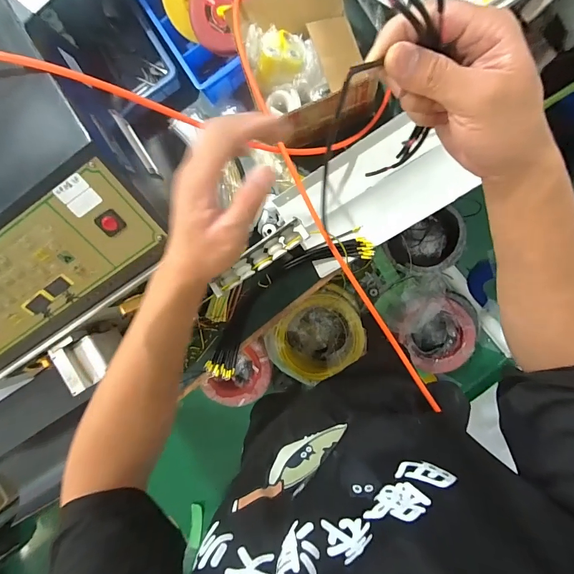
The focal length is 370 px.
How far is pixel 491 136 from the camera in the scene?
0.750 ft

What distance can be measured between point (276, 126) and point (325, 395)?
40.8 cm

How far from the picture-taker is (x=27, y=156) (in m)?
0.437

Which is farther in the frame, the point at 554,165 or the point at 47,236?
the point at 47,236

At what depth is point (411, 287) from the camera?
4.516 feet

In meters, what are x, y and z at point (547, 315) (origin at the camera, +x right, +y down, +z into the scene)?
(0.234, 0.025, 0.329)

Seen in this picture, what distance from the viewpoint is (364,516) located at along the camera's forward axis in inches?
11.58

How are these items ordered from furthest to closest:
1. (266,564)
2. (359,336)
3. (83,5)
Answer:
(359,336) > (83,5) > (266,564)

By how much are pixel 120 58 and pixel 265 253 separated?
565 millimetres

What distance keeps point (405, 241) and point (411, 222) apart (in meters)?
0.637

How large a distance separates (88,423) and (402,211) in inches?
23.43

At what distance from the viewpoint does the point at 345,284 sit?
1.443 m

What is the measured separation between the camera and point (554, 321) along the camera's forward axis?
327 millimetres

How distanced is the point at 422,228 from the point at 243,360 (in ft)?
2.818

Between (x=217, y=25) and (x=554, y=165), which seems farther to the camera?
(x=217, y=25)

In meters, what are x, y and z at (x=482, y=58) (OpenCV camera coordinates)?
(0.121, -0.142, 0.227)

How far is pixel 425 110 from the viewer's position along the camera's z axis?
0.860ft

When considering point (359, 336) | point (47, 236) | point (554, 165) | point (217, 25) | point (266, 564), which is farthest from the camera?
point (359, 336)

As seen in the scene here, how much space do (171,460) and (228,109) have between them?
1.520 meters

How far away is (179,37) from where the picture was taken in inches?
28.45

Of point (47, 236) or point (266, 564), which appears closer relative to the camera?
point (266, 564)

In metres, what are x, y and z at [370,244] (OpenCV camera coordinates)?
(0.163, -0.082, 0.712)

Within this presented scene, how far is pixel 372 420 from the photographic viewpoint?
40.7 cm
